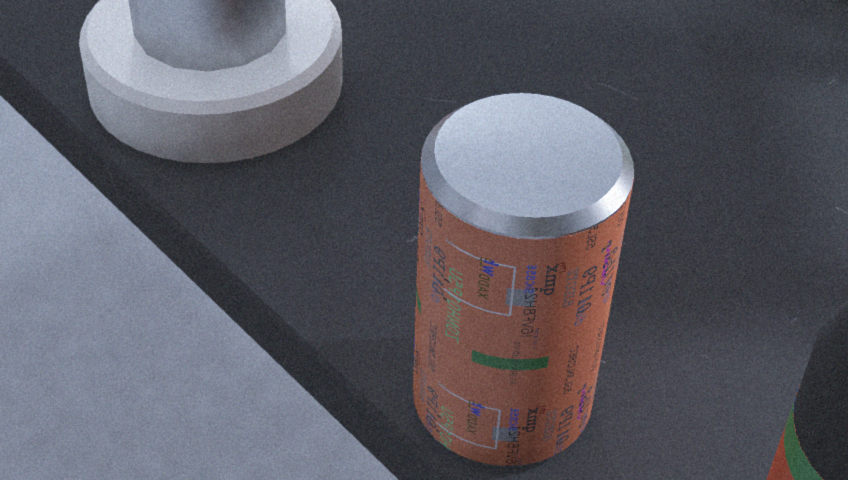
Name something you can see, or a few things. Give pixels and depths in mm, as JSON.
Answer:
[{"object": "can", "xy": [515, 274], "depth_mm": 406}]

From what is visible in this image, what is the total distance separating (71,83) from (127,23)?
46 millimetres

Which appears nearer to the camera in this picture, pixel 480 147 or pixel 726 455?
pixel 480 147

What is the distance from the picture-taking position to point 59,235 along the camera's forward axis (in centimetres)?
150.2

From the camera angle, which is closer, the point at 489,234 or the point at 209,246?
the point at 489,234

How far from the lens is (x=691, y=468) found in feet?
1.581

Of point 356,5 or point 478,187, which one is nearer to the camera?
point 478,187

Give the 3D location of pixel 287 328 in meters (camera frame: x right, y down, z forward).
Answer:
(-0.053, 0.034, 0.525)

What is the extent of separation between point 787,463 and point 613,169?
4.10 inches

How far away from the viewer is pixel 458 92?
630mm

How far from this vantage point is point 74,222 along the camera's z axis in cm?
151.7

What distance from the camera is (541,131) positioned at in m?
0.423

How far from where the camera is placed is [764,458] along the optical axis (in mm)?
486

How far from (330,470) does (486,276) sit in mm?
908

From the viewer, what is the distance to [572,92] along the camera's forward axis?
633 millimetres

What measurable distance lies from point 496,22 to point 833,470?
1.246ft

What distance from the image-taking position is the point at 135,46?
0.591 m

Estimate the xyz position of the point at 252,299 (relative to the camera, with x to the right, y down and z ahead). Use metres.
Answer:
(-0.068, 0.024, 0.537)
